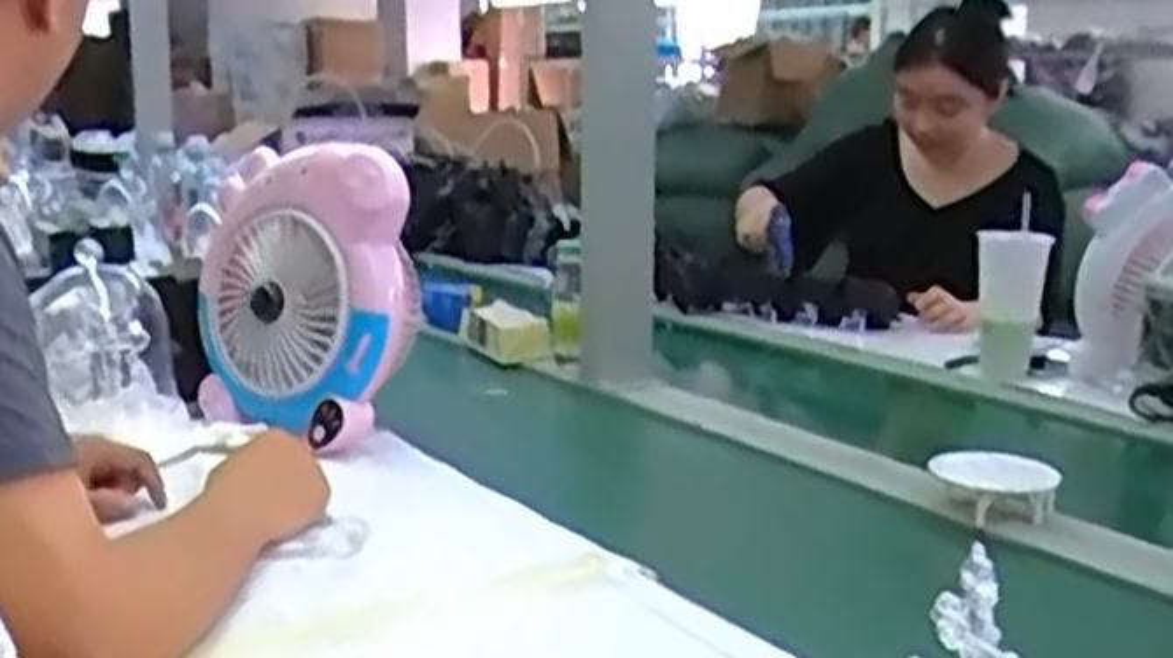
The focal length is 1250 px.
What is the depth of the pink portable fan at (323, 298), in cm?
127.2
